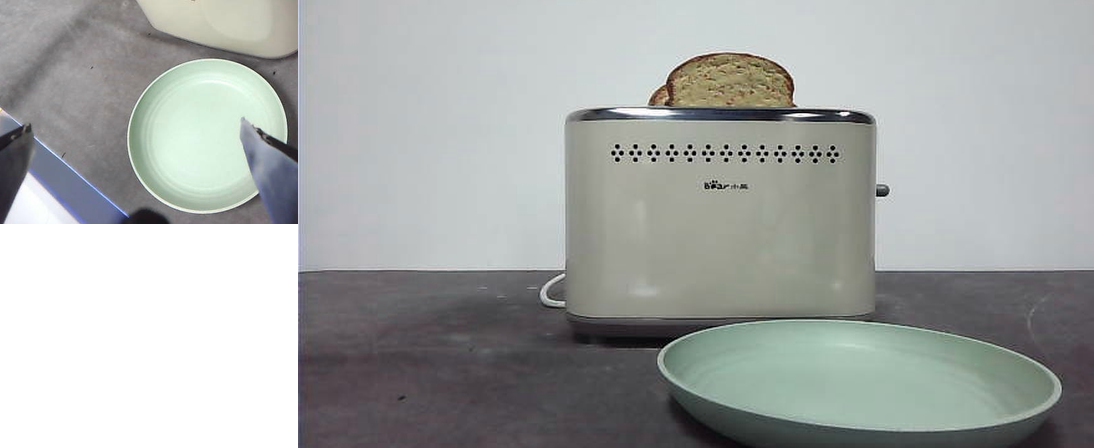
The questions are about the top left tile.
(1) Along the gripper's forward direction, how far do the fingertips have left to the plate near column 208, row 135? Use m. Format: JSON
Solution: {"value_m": 0.220}
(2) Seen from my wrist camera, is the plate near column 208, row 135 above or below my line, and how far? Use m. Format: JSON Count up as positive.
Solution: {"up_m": -0.144}
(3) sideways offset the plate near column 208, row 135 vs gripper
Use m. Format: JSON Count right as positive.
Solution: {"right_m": 0.089}
